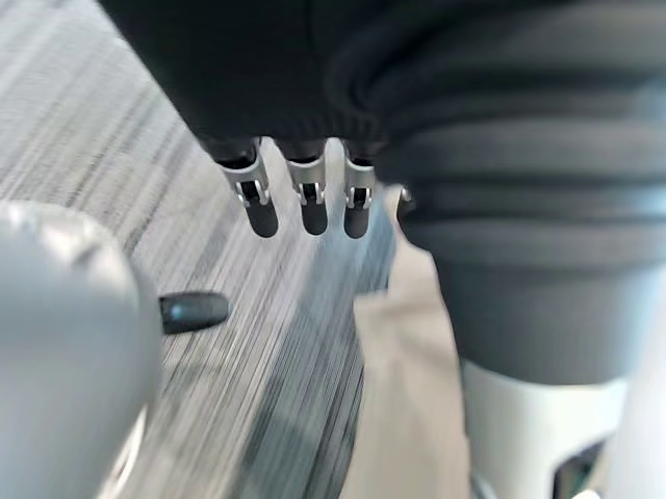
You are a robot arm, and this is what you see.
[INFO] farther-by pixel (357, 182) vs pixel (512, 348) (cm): 8.9
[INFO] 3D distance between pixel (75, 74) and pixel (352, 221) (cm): 65.6
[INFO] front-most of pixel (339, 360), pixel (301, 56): pixel (301, 56)
